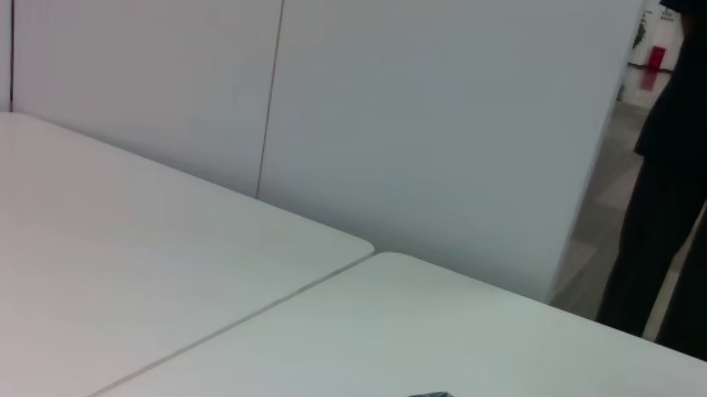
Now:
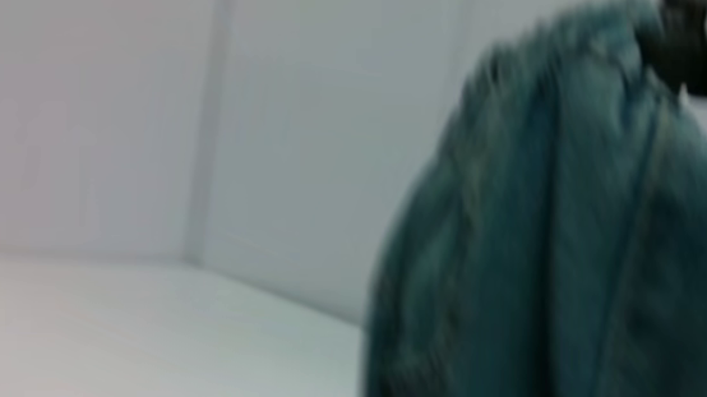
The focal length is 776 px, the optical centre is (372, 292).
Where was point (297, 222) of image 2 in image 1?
[120, 58]
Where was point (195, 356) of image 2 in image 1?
[36, 252]
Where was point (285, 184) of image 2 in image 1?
[99, 12]
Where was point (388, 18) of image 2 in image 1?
out of view
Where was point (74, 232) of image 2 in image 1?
out of view
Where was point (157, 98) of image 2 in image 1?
out of view
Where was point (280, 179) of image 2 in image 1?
[92, 6]
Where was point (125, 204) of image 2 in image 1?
out of view
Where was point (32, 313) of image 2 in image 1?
out of view
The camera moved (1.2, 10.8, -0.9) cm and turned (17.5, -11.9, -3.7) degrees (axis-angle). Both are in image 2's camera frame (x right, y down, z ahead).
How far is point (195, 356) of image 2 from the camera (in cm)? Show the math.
Match in image 1: (36, 252)
Lens distortion: small
Without the rotation = (36, 252) rotated by (-17.5, 11.9, 3.7) degrees = (204, 473)
Parallax in y = 473 − 356 = 117 px
Pixels from centre = 473 − 292 = 181 px
Depth = (focal length × move down − pixels from centre × move ahead) ÷ parallax = (776 × 10.8 − 181 × (-0.9)) ÷ 117 = (8380.8 − (-162.9)) ÷ 117 = 8543.7 ÷ 117 = 73.0 cm
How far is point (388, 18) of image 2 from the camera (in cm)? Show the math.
Match in image 1: out of view, so can't triangulate
Estimated depth ≈ 97.9 cm
